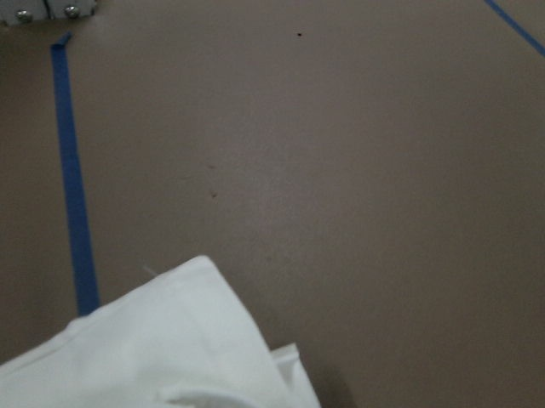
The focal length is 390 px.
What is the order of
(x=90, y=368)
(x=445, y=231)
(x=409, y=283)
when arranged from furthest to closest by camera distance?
(x=445, y=231) → (x=409, y=283) → (x=90, y=368)

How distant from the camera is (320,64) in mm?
313

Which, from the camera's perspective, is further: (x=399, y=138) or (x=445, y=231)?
(x=399, y=138)

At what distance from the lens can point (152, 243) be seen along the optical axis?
0.210 meters

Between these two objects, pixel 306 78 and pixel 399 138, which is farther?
pixel 306 78

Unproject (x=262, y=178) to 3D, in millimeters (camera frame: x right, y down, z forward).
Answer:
(-7, -15, 242)

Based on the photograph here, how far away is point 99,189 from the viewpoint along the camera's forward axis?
22.5 cm

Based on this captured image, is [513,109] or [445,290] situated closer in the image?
[445,290]

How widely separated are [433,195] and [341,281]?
9.0cm

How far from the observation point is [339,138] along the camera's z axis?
26.9 centimetres

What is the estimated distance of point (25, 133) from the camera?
0.242m

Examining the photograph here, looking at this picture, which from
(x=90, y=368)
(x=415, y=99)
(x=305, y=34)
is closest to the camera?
(x=90, y=368)

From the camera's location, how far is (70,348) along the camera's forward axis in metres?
0.173

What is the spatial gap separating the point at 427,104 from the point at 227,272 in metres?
0.202

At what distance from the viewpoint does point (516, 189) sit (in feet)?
0.852

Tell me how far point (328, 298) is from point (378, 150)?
0.375ft

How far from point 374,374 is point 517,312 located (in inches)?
3.53

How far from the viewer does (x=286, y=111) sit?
27.8 cm

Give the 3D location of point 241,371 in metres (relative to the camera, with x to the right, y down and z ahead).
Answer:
(-0.014, 0.075, 0.176)

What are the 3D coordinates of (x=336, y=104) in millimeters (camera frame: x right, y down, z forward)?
(46, -72, 288)

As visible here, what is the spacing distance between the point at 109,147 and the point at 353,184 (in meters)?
0.154

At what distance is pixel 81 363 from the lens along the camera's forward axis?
0.558ft
